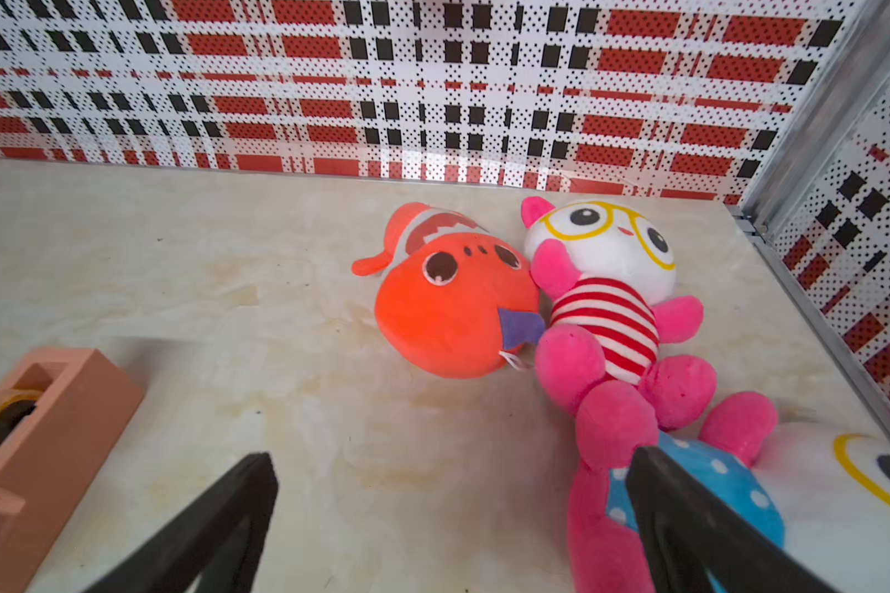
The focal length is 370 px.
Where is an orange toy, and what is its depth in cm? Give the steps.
Position in the image: (457, 303)
Endpoints: (401, 355), (496, 238)
Size in pixels = √((496 - 401)² + (355 - 238)²) = 151 px
True size ≈ 10.1 cm
Distance = focal length · true size / size in pixels = 370 · 10.1 / 151 = 24.7 cm
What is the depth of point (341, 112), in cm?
48.8
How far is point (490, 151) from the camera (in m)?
0.50
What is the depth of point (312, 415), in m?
0.27
